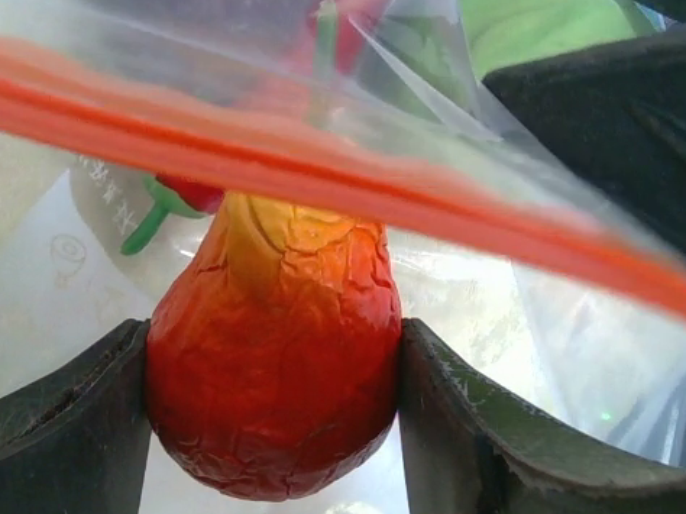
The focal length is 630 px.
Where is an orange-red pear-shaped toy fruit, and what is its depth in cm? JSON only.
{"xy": [277, 323], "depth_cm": 11.4}
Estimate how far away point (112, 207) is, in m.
0.189
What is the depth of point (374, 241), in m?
0.125
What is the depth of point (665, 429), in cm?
40.5
